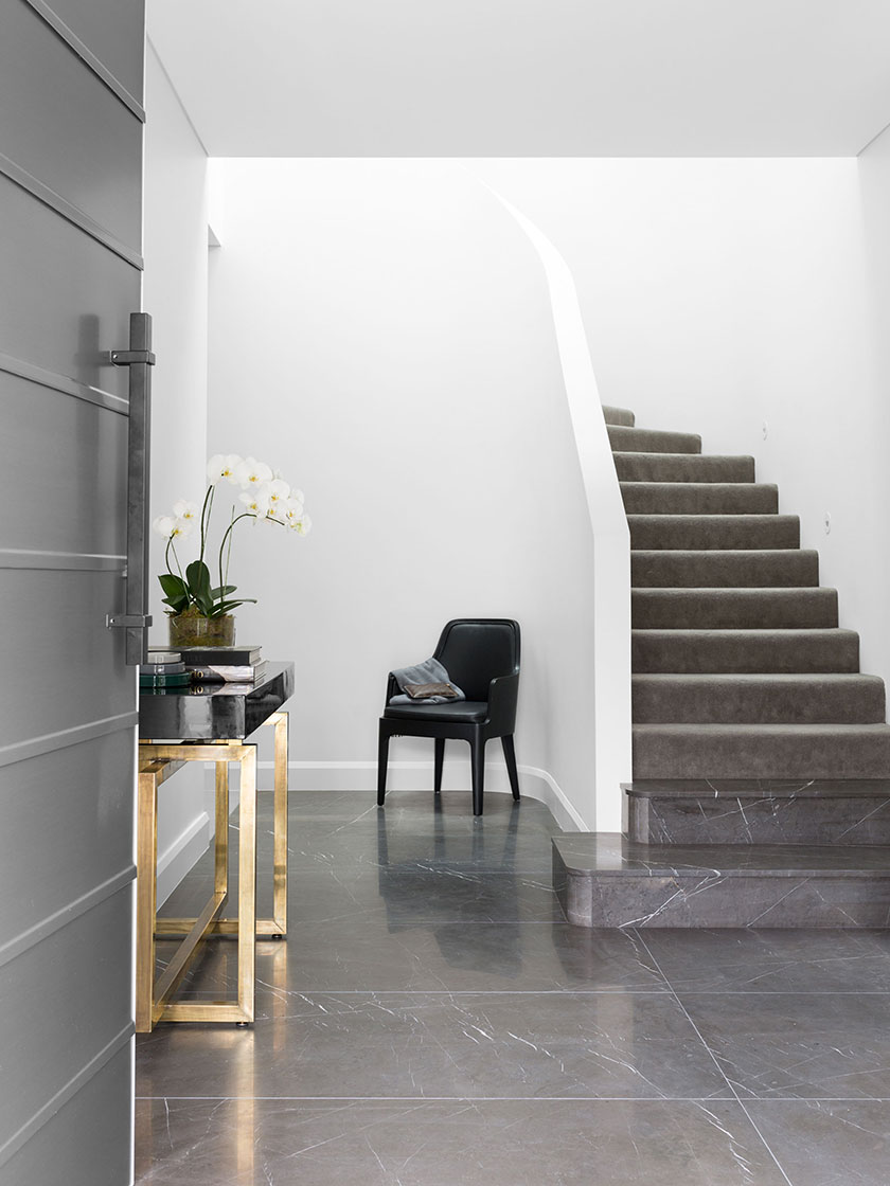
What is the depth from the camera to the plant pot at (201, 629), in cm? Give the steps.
Opposite edges: (168, 631), (235, 630)
Actual size parallel to the image plane ≈ 17.4 cm
Apparent size = √((235 - 168)² + (631 - 630)²) = 67 px
Focal length ≈ 1040 px
Distance from the camera = focal length · actual size / apparent size = 1040 · 17.4 / 67 = 270.1 cm
